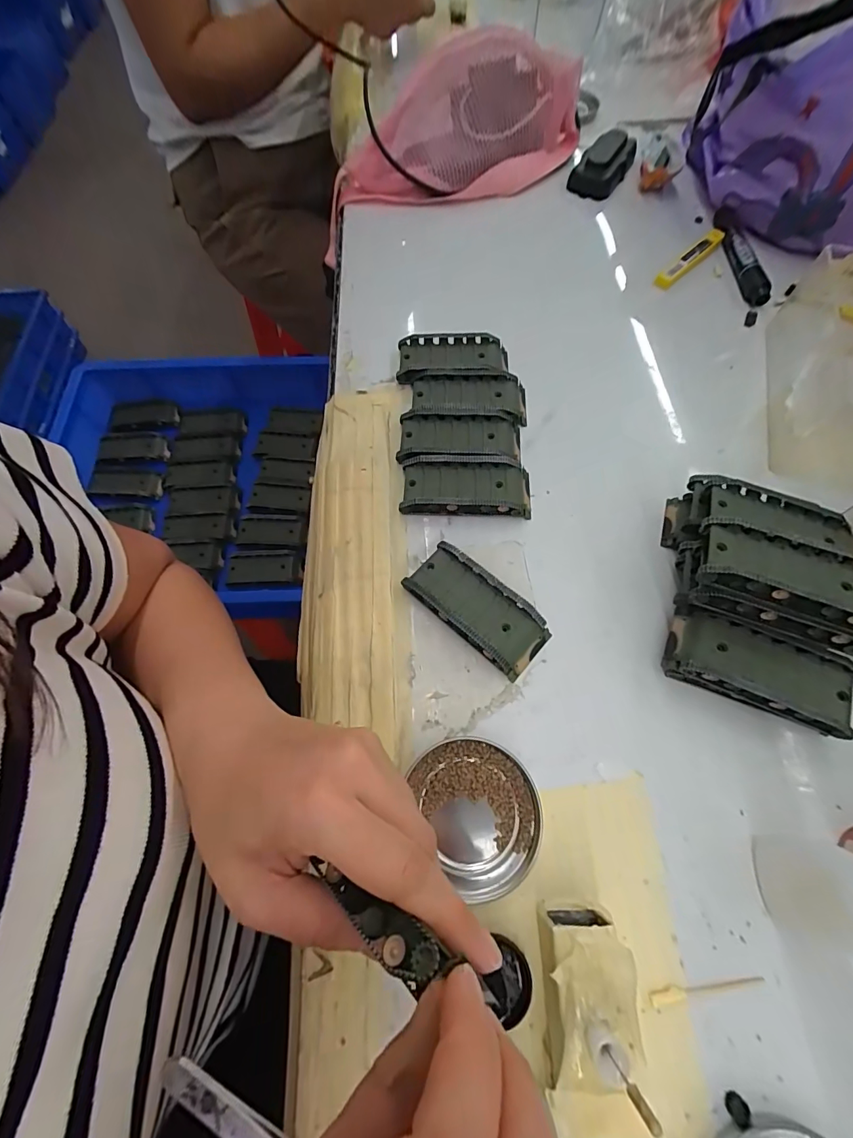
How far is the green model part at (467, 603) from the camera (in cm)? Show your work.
Edges: (425, 560), (536, 655)
Physical size across the view ≈ 9.8 cm
Size in pixels = √((536 - 425)² + (655 - 560)²) = 146 px
Focal length ≈ 430 px
Depth = focal length · physical size / size in pixels = 430 · 9.8 / 146 = 28.9 cm
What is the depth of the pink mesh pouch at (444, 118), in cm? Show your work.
Edges: (350, 154), (572, 153)
Physical size across the view ≈ 24.8 cm
Size in pixels = √((572 - 350)² + (154 - 153)²) = 222 px
Depth = focal length · physical size / size in pixels = 430 · 24.8 / 222 = 48.0 cm
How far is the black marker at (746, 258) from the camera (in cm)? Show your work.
Edges: (717, 210), (764, 305)
Physical size across the view ≈ 10.7 cm
Size in pixels = √((764 - 717)² + (305 - 210)²) = 106 px
Depth = focal length · physical size / size in pixels = 430 · 10.7 / 106 = 43.4 cm
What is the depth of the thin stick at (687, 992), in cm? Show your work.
Edges: (649, 1004), (760, 976)
Physical size across the view ≈ 5.7 cm
Size in pixels = √((760 - 649)² + (1004 - 976)²) = 114 px
Depth = focal length · physical size / size in pixels = 430 · 5.7 / 114 = 21.5 cm
